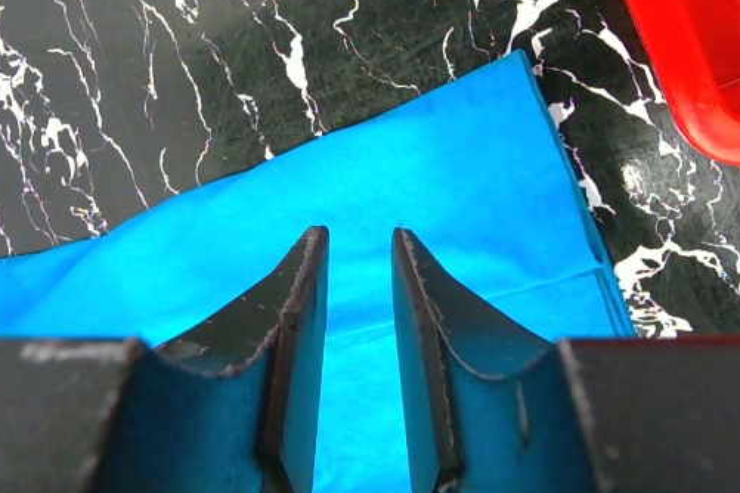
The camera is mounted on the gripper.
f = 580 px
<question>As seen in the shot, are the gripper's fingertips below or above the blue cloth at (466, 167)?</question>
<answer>below</answer>
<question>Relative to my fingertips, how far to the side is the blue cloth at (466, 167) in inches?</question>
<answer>2.0 to the right</answer>
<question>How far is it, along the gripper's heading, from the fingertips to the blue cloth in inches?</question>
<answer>3.8</answer>
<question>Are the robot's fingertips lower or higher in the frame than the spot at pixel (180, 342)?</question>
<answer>higher</answer>
